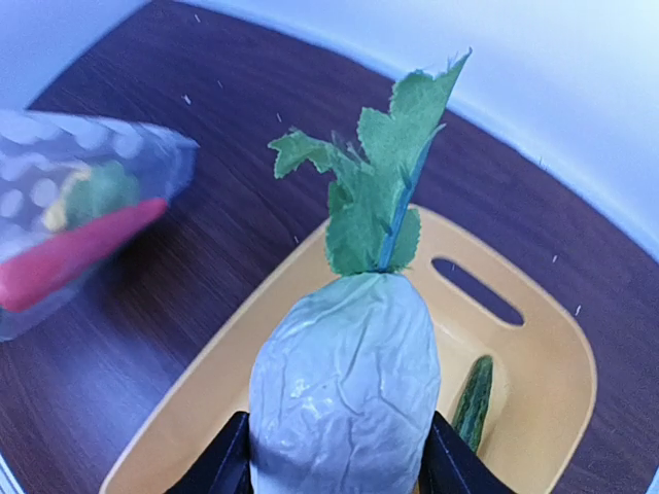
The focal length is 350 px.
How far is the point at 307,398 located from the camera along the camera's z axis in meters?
0.072

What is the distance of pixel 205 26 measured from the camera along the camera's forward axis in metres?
0.467

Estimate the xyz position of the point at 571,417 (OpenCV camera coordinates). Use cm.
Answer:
(15.3, 11.1, 17.0)

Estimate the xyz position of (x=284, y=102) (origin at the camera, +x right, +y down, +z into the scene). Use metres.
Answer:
(-0.060, -0.170, 0.392)

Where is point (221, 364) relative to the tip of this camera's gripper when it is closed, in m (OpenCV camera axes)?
(-0.072, 0.020, 0.109)

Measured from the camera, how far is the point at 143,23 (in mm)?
494

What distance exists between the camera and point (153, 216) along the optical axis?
286 millimetres

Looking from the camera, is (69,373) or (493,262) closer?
(493,262)

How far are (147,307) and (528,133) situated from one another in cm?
46.6

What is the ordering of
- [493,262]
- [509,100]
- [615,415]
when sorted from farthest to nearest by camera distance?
[509,100] > [615,415] > [493,262]

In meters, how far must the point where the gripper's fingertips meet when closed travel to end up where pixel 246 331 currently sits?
0.121

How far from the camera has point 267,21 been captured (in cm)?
46.6

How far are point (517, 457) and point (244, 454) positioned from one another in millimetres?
218

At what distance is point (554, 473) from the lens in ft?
0.492

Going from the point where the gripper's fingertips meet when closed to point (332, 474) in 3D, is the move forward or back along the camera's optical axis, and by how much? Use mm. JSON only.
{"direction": "back", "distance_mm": 24}

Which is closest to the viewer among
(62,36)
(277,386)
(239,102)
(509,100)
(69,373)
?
(277,386)

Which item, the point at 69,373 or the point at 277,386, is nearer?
the point at 277,386

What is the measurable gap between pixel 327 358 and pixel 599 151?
0.402 metres

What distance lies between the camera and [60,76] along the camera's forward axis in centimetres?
46.2

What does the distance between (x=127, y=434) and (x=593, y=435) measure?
462mm

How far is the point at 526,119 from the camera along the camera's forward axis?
35.1 centimetres

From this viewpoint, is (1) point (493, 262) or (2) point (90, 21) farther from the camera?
(2) point (90, 21)

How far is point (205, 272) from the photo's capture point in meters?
0.320

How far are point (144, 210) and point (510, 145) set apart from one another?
394 millimetres

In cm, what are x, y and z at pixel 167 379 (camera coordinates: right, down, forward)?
(-15.6, 12.5, 28.4)

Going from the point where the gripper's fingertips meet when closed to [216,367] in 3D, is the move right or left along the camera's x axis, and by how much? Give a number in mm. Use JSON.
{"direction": "left", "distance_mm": 73}

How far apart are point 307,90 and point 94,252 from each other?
300 mm
